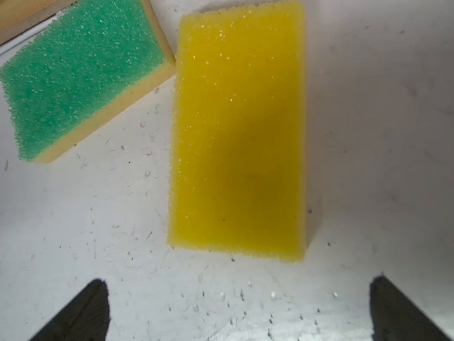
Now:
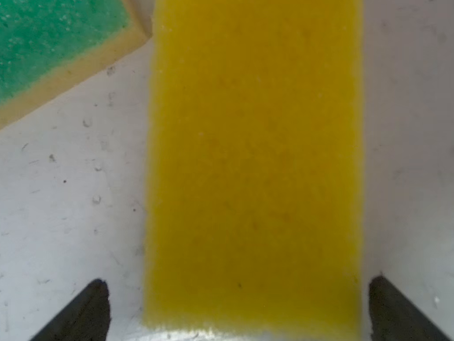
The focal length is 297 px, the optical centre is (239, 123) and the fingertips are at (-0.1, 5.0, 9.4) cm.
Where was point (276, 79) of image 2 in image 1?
[247, 89]
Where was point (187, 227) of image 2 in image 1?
[194, 183]
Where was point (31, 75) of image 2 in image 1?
[111, 96]
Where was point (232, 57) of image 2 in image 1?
[220, 76]
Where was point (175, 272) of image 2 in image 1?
[187, 211]
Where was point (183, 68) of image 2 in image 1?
[192, 85]
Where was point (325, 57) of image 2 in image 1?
[278, 73]
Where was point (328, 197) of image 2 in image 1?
[279, 163]
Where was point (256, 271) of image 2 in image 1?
[235, 211]
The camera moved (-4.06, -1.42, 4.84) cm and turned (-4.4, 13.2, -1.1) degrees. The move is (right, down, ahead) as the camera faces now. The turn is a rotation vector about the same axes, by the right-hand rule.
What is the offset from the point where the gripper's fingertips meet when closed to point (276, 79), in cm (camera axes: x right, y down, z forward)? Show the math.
In image 1: (247, 89)
Lens distortion: small
With the camera's turn undone = (247, 89) rotated by (4.4, -13.2, 1.1) degrees = (178, 64)
Disparity in x = 178 - 276 = -98 px
Pixels from centre = 178 - 239 = -61 px
Depth = (focal length * move right - pixels from centre * move ahead) / disparity = (297 * (-4.06) - (-61) * 4.84) / (-98) = (-1205.82 - (-295.24)) / (-98) = -910.58 / (-98) = 9.3 cm
Right of the camera = (x - centre x) * depth / focal length = (276 - 239) * 9.3 / 297 = 1.2 cm
Down from the camera = (y - centre y) * depth / focal length = (79 - 123) * 9.3 / 297 = -1.4 cm
From the fingertips = (right, down, depth) - fingertips = (1.2, -1.4, 9.3) - (-0.1, 5.0, 9.4) = (1.3, -6.4, -0.1) cm
Would the fingertips close on that exact spot? no
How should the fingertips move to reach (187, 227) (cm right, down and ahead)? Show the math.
In image 1: (194, 183)
Lens distortion: small
With the camera's turn undone = (194, 183) rotated by (4.4, -13.2, 1.1) degrees = (120, 161)
Disparity in x = 120 - 187 = -67 px
Pixels from centre = 120 - 239 = -119 px
Depth = (focal length * move right - pixels from centre * move ahead) / disparity = (297 * (-4.06) - (-119) * 4.84) / (-67) = (-1205.82 - (-575.96)) / (-67) = -629.86 / (-67) = 9.4 cm
Right of the camera ~ -1.6 cm
Down from the camera ~ 3.1 cm
From the fingertips = (right, down, depth) - fingertips = (-1.6, 3.1, 9.4) - (-0.1, 5.0, 9.4) = (-1.5, -1.9, 0.0) cm
Would the fingertips close on that exact spot? maybe
